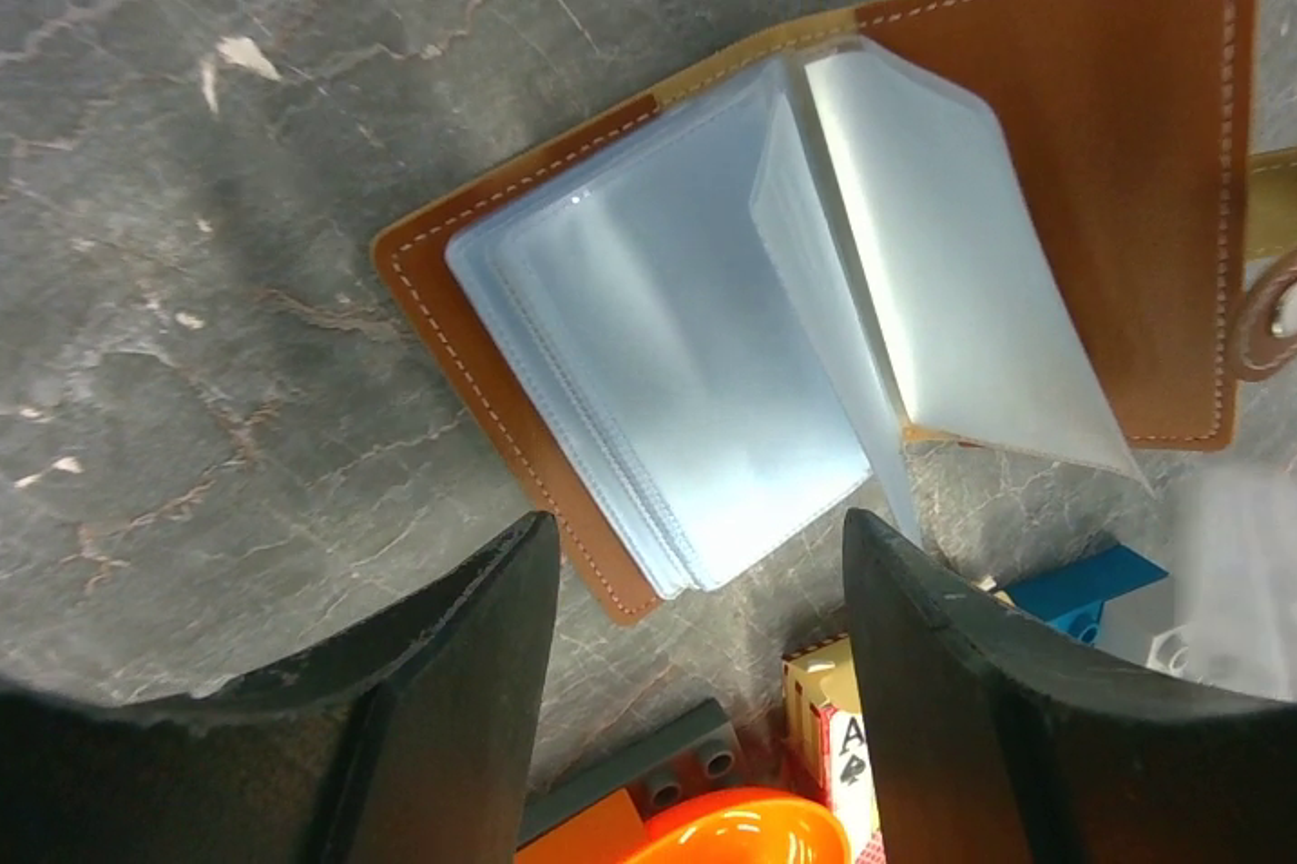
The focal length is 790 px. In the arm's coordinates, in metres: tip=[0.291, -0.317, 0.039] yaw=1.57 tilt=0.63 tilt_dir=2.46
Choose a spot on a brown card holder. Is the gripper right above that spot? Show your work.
Brown card holder: pixel (1236, 201)
Where the gripper would land: (666, 493)
Error right in the image: about 0.074 m
Error up in the image: about 0.061 m
Image right, in the arm's axes = (cos(yaw), sin(yaw)) = (cos(1.57), sin(1.57)) = (0.001, 1.000)
Image up, in the arm's axes = (-sin(yaw), cos(yaw)) = (-1.000, 0.001)
Move = error right * image right + error up * image up = 0.074 * (0.001, 1.000) + 0.061 * (-1.000, 0.001) = (-0.061, 0.074) m
New position = tip + move = (0.291, -0.317) + (-0.061, 0.074) = (0.230, -0.243) m
Distance to move = sqrt((-0.061)^2 + 0.074^2) = 0.096 m
Lined up (within 0.02 m)? 0.096 >= 0.02, so no
